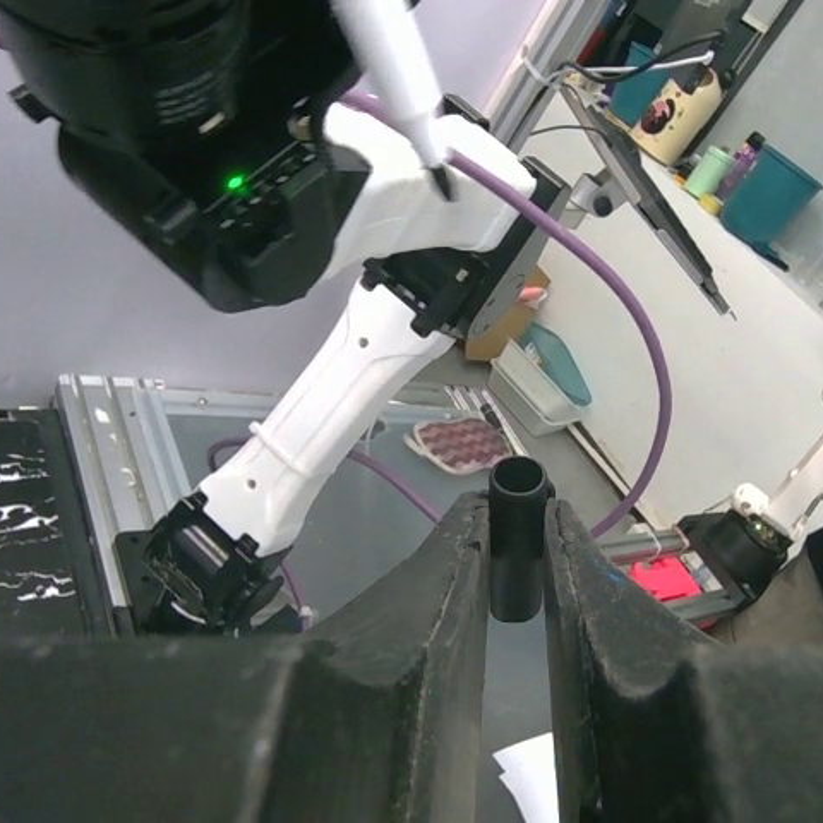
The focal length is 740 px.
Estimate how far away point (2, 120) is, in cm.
52.1
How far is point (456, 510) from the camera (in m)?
0.128
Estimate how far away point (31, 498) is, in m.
0.597
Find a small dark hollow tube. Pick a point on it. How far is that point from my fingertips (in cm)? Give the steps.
Where the fingertips would meet: pixel (513, 507), depth ≈ 14.9 cm
Small dark hollow tube: pixel (520, 489), depth ≈ 13.8 cm
Forward = object depth − fingertip depth = 13.8 − 14.9 = -1.1 cm
Right of the fingertips ≈ 0.2 cm
Down from the fingertips ≈ -0.5 cm
Total distance = √(forward² + right² + down²) = √((-1.1)² + 0.2² + (-0.5)²) = 1.2 cm
